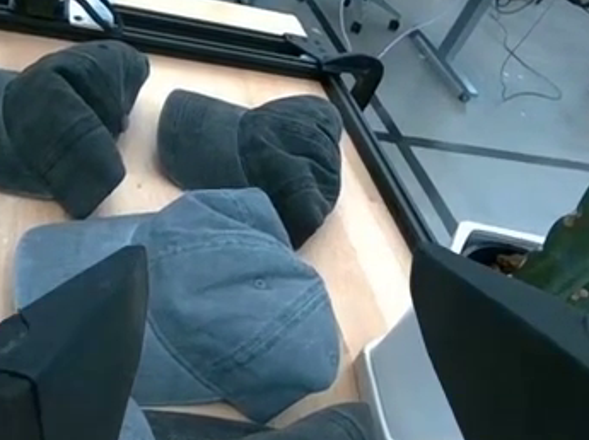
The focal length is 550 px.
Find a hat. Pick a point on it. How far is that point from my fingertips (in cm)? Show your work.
Where the fingertips would meet: pixel (277, 266), depth ≈ 10.9 cm
Hat: pixel (241, 330), depth ≈ 33.3 cm
Ahead = object depth - fingertip depth = 33.3 - 10.9 = 22.4 cm
Right of the fingertips ≈ 0.0 cm
Down from the fingertips ≈ 7.7 cm
Total distance = √(ahead² + right² + down²) = √(22.4² + 0.0² + 7.7²) = 23.7 cm
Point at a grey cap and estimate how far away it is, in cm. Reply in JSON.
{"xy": [12, 132], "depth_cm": 43.5}
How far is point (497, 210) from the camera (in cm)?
223.1
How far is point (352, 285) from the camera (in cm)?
47.7
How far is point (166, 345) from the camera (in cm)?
34.5
